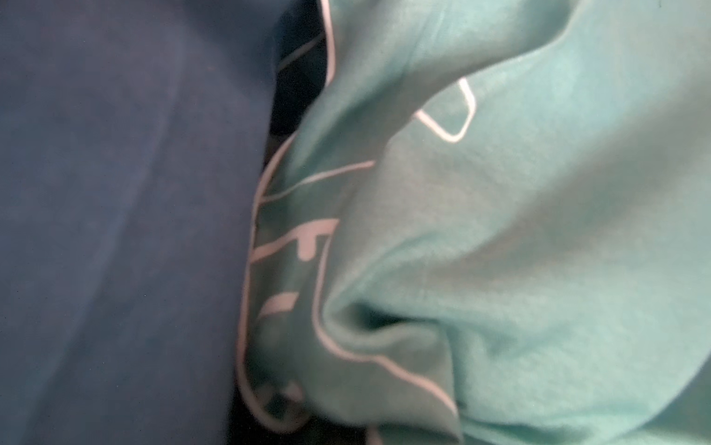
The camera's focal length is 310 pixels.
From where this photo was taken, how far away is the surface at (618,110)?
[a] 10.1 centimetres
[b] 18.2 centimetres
[a] 10.1 centimetres
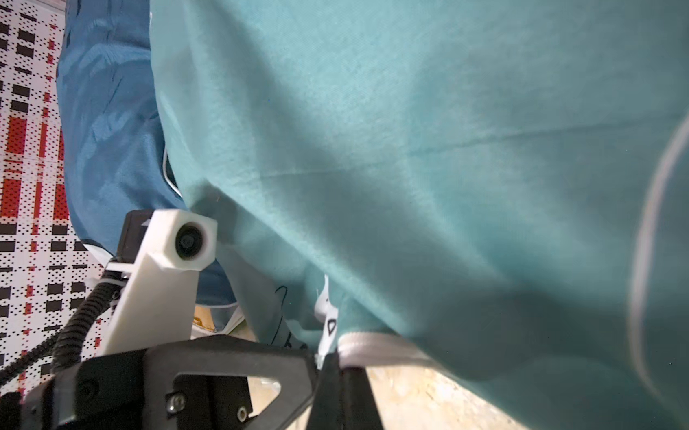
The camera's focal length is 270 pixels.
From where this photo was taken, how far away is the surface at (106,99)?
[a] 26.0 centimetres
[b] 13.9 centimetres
[a] 26.0 centimetres
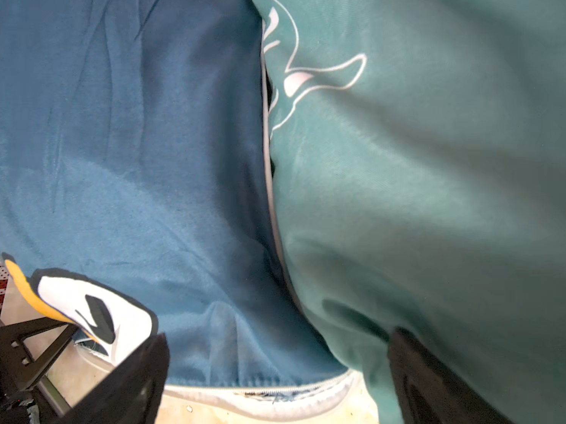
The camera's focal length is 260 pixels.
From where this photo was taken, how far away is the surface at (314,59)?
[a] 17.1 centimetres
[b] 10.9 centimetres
[b] 10.9 centimetres
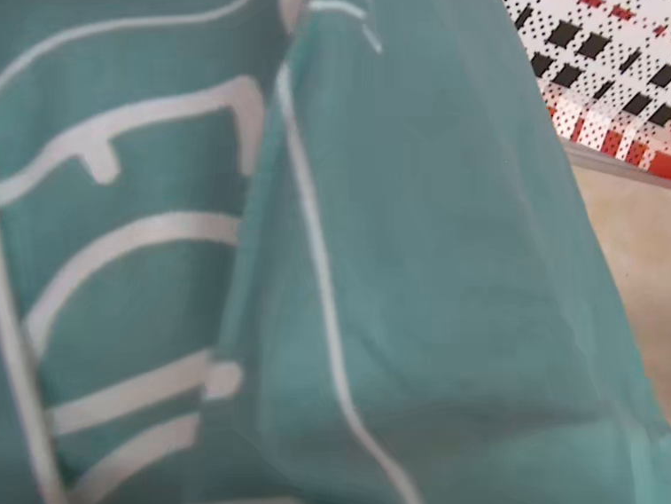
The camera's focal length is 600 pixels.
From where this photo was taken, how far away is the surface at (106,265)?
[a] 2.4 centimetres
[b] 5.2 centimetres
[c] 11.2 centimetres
[c] 11.2 centimetres
